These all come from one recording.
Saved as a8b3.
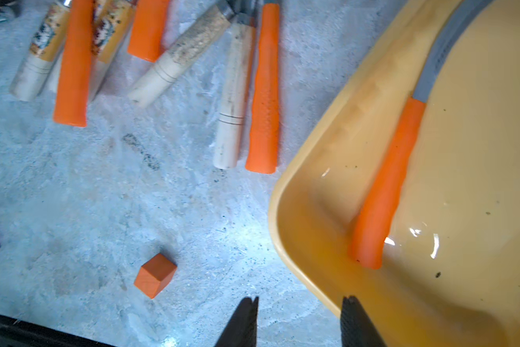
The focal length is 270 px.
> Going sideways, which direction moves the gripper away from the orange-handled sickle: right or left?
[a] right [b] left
[a]
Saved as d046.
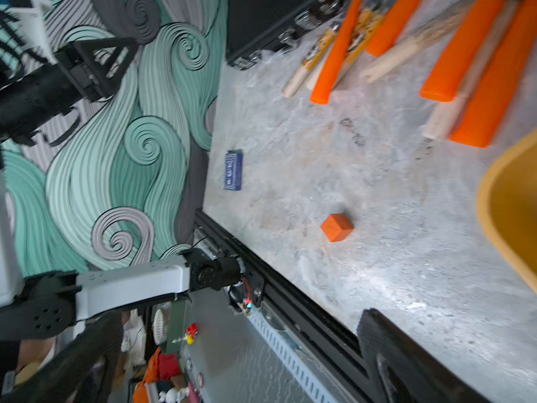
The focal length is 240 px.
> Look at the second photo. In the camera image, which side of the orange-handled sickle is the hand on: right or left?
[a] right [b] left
[b]
